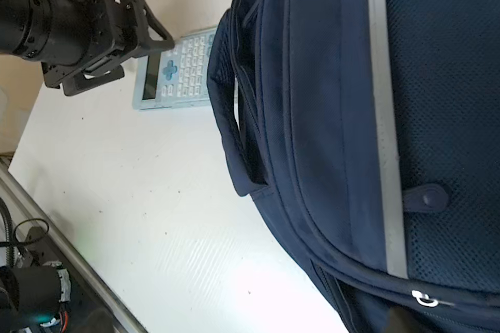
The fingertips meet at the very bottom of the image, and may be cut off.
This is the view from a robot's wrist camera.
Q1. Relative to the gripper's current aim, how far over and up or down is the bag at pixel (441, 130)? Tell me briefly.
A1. Translate 0.100 meters to the right and 0.010 meters up.

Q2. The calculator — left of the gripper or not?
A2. yes

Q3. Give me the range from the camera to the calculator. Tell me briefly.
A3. Somewhere near 0.417 meters.

